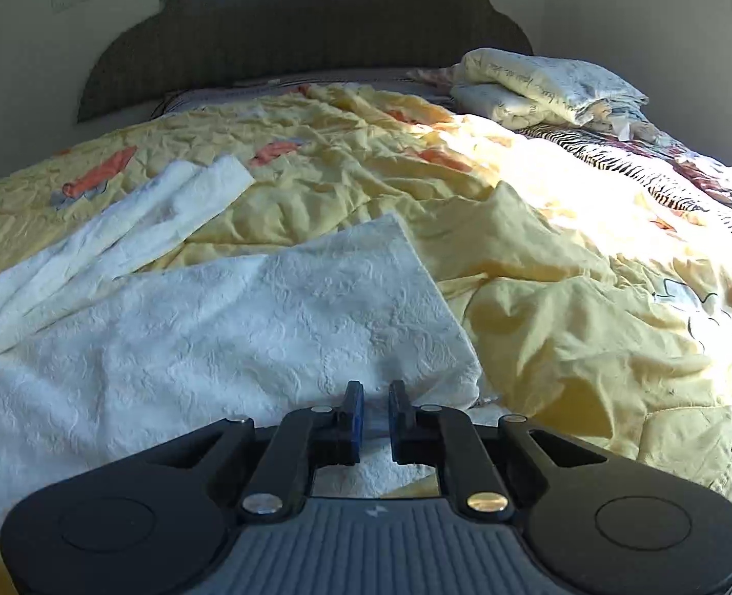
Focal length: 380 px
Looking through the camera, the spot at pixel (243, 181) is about 32.0 centimetres away.
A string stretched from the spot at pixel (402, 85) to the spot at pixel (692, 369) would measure 113.9 centimetres.
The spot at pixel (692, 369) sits 15.7 centimetres from the camera.
